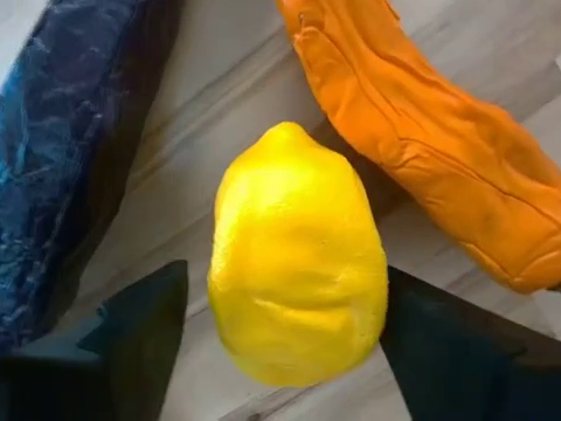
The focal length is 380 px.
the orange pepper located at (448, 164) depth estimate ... 9.6 cm
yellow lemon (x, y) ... (297, 253)
